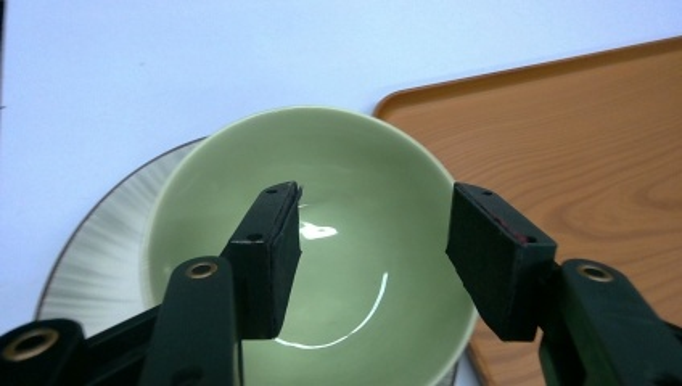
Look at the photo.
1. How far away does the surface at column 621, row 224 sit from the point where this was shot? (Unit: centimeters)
Around 23.0 centimeters.
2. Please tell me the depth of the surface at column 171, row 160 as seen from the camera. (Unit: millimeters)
It's roughly 181 millimeters from the lens.
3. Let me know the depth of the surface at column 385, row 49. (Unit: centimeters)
Estimated at 27.4 centimeters.
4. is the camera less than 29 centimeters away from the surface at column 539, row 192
yes
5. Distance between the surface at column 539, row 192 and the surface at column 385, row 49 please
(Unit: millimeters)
Close to 155 millimeters.
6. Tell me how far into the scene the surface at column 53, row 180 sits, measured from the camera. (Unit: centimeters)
About 19.5 centimeters.
